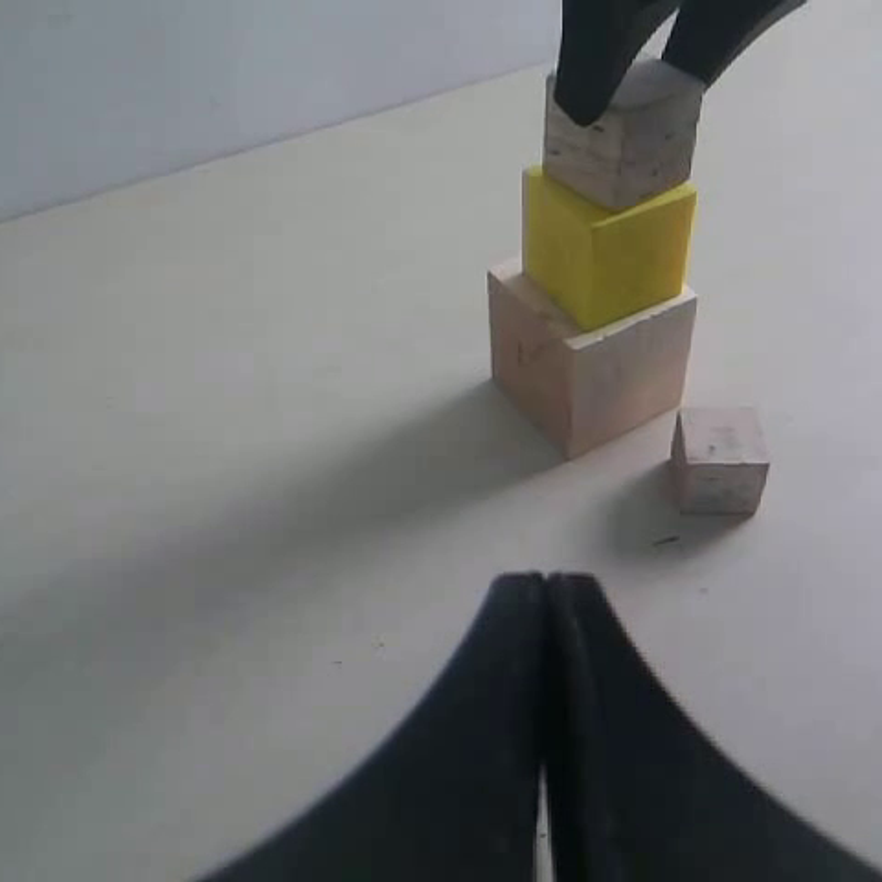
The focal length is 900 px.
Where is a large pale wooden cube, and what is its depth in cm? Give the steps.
Pixel: (590, 386)
Edge pixels: (492, 348), (684, 383)
Size in pixels = √((684 − 492)² + (383 − 348)²) = 195 px
Real size ≈ 10.9 cm
Depth = focal length × real size / size in pixels = 900 × 10.9 / 195 = 50.3 cm
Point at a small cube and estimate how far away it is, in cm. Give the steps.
Pixel: (717, 454)
Edge pixels: (720, 408), (720, 513)
Size in pixels = 513 − 408 = 105 px
Real size ≈ 5.3 cm
Depth = focal length × real size / size in pixels = 900 × 5.3 / 105 = 45.4 cm
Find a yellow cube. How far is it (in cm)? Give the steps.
Pixel: (607, 265)
Edge pixels: (524, 244), (684, 262)
Size in pixels = √((684 − 524)² + (262 − 244)²) = 161 px
Real size ≈ 8.0 cm
Depth = focal length × real size / size in pixels = 900 × 8.0 / 161 = 44.7 cm
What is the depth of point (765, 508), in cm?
46.7
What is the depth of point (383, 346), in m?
0.555
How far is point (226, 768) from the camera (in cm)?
36.6
